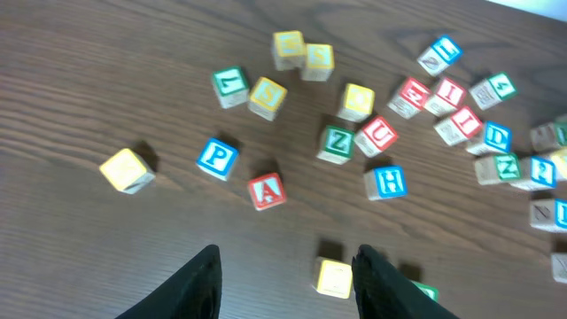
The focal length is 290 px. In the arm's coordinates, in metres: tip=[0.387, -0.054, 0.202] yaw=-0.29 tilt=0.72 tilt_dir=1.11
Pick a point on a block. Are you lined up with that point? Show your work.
Block: at (125, 169)
Going straight down, the gripper lands at: (253, 242)
Gap right in the picture ≈ -0.124 m
Gap up in the picture ≈ 0.064 m
Picture right, in the arm's axes = (cos(yaw), sin(yaw)) = (cos(-0.29), sin(-0.29)) = (0.958, -0.286)
Picture up, in the arm's axes = (-sin(yaw), cos(yaw)) = (0.286, 0.958)
Move = gap right × picture right + gap up × picture up = -0.124 × (0.958, -0.286) + 0.064 × (0.286, 0.958) = (-0.100, 0.097) m
New position = tip + move = (0.387, -0.054) + (-0.100, 0.097) = (0.287, 0.043) m
Distance to move = √((-0.100)² + 0.097²) = 0.139 m
Lined up (within 0.02 m)? 0.139 ≥ 0.02, so no
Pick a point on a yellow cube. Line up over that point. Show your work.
Yellow cube: at (333, 271)
Going straight down, the gripper lands at: (253, 242)
Gap right in the picture ≈ 0.074 m
Gap up in the picture ≈ -0.025 m
Picture right, in the arm's axes = (cos(yaw), sin(yaw)) = (cos(-0.29), sin(-0.29)) = (0.958, -0.286)
Picture up, in the arm's axes = (-sin(yaw), cos(yaw)) = (0.286, 0.958)
Move = gap right × picture right + gap up × picture up = 0.074 × (0.958, -0.286) + (-0.025) × (0.286, 0.958) = (0.064, -0.045) m
New position = tip + move = (0.387, -0.054) + (0.064, -0.045) = (0.451, -0.099) m
Distance to move = √(0.064² + (-0.045)²) = 0.078 m
Lined up to begin with (within 0.02 m)? 0.078 ≥ 0.02, so no
